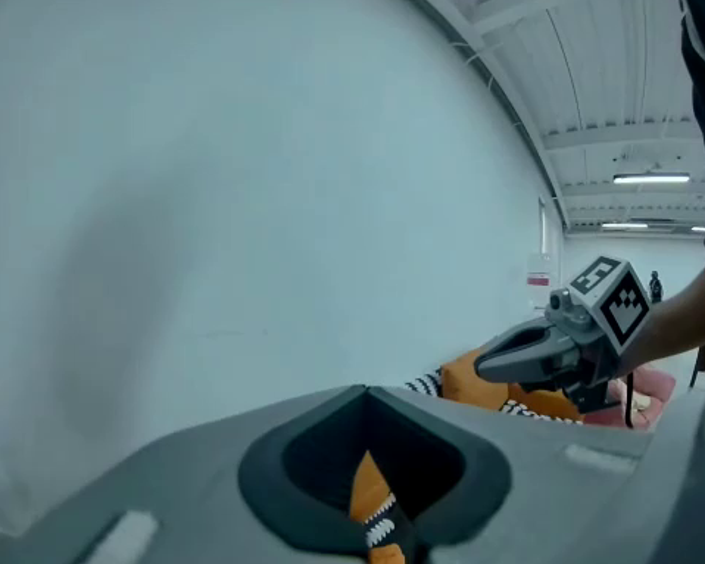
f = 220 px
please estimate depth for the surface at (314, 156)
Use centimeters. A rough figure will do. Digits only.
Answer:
56
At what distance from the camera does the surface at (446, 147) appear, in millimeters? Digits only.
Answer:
922
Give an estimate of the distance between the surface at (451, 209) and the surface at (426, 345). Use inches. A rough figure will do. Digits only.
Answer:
25
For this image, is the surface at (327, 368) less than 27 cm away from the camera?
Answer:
no
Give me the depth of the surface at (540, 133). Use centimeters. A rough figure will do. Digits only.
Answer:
177
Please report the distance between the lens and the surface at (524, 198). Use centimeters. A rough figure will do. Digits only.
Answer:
168
